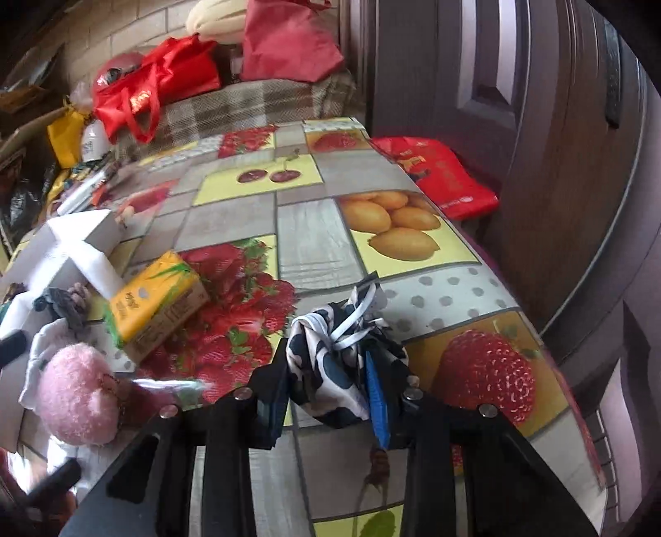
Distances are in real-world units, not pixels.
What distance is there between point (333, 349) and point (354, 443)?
48mm

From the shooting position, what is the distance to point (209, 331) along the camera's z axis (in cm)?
14.7

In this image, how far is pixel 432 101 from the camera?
0.537 m

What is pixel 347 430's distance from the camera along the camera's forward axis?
0.346 ft

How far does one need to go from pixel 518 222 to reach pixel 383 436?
48.3 cm

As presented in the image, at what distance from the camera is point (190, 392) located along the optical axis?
0.118 m

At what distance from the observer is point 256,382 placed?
84 mm

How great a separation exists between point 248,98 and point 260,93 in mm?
36

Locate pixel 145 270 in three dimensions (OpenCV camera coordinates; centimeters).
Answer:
(-13.2, -0.7, 15.1)

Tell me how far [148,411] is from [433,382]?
6.36 inches

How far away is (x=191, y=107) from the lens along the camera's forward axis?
482mm

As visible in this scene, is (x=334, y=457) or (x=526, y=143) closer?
(x=334, y=457)

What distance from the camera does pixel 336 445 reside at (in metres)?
0.101

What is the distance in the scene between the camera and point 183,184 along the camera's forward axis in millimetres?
313

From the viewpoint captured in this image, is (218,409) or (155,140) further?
(155,140)

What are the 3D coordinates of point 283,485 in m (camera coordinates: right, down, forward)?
(-0.020, 0.094, 0.087)

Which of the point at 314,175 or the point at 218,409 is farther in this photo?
the point at 314,175

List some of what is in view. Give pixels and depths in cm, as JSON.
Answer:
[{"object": "dark door", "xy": [514, 123], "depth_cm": 31.7}, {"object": "yellow tissue pack", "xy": [153, 302], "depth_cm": 12.7}, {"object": "black-and-white spotted cloth", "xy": [335, 359], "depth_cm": 10.0}]
